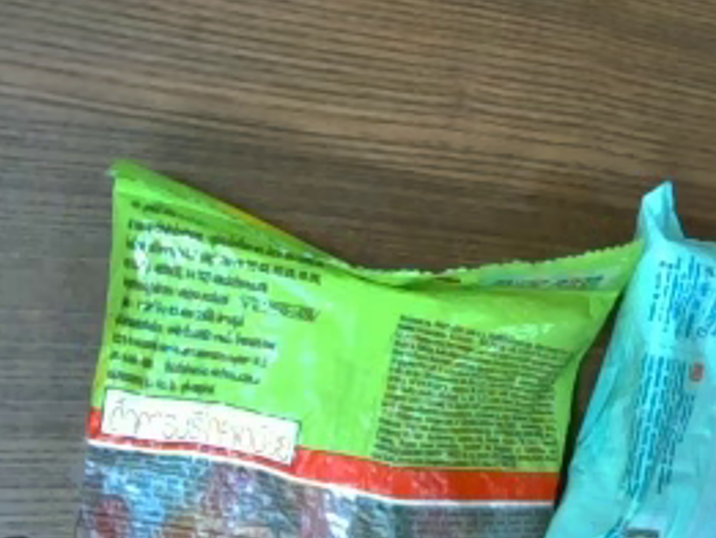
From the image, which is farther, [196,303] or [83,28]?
[83,28]

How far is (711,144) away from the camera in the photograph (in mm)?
272

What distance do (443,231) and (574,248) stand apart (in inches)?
1.64

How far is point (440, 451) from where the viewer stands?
237 millimetres

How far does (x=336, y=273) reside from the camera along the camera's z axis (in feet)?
0.769

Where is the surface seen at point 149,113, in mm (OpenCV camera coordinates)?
(-55, -42, 255)

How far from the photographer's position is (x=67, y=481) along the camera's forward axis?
257 mm

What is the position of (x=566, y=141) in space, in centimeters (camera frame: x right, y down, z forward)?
(6.4, -3.9, 26.7)

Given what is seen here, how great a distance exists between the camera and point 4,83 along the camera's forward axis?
0.824 ft

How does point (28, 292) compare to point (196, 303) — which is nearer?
point (196, 303)

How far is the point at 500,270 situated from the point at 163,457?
3.96 inches

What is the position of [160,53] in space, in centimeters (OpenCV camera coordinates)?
(-5.2, -5.9, 25.5)

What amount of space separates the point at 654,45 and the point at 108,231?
171 millimetres

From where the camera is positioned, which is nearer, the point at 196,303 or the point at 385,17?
the point at 196,303

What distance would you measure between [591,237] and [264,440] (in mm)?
114

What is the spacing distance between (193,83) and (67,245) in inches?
2.17

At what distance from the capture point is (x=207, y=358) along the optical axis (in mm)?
235

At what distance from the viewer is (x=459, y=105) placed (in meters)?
0.264

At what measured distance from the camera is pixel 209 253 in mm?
230

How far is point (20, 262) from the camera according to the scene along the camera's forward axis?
0.831ft

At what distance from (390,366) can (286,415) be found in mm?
29
